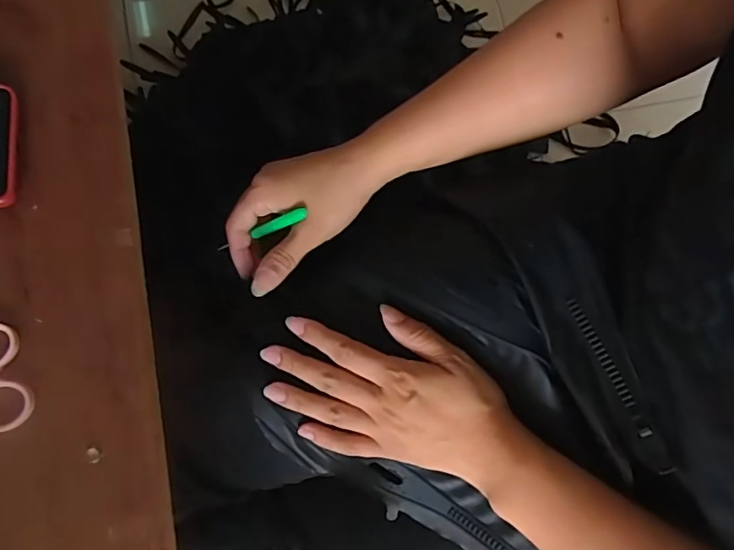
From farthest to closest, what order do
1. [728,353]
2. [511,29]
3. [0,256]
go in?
1. [511,29]
2. [0,256]
3. [728,353]

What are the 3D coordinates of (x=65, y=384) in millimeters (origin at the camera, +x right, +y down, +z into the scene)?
(-173, 63, 301)

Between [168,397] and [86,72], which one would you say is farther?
[168,397]

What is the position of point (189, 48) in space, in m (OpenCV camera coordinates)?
(-0.275, -0.351, 0.824)

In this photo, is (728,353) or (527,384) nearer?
(728,353)

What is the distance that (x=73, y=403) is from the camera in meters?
0.30

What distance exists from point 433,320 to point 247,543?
1.066ft

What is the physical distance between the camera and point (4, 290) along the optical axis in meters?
0.31

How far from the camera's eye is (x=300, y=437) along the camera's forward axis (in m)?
0.39

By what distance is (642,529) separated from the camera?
31.3 centimetres

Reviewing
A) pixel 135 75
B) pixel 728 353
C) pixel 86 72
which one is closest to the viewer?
pixel 728 353

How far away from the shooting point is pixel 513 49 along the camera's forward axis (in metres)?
0.38

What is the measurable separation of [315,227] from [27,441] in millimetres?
222

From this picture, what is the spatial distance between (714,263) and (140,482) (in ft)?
1.01

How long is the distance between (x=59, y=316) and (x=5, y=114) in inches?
5.15

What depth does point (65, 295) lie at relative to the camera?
0.31 meters

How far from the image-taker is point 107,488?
0.960ft

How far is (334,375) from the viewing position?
372 mm

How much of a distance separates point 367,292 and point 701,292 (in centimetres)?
20.5

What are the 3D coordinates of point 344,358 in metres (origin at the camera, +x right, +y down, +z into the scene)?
(-0.016, 0.057, 0.368)

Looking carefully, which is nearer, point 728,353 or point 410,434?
point 728,353

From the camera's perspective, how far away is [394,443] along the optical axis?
0.37 metres

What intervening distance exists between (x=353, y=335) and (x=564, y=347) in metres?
0.14
